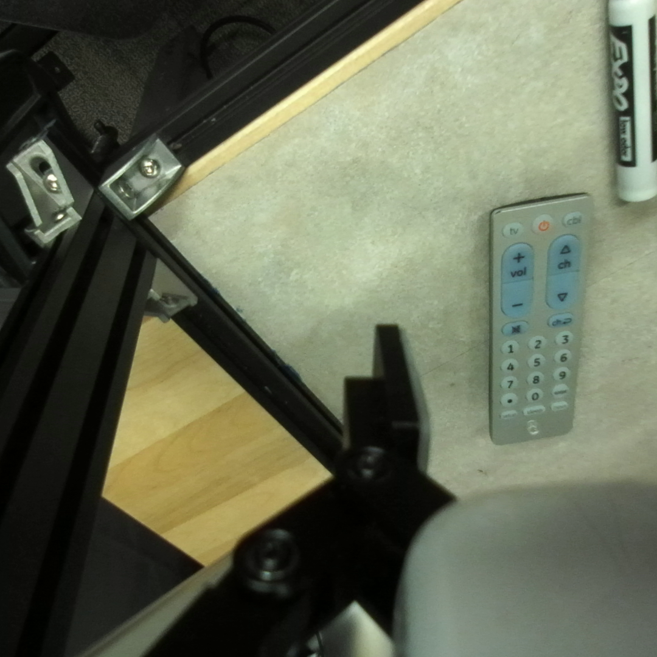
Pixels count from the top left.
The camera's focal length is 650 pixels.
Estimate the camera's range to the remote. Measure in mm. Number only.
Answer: 339
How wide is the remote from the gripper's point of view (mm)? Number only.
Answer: 48
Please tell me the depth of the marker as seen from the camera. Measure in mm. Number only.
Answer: 280
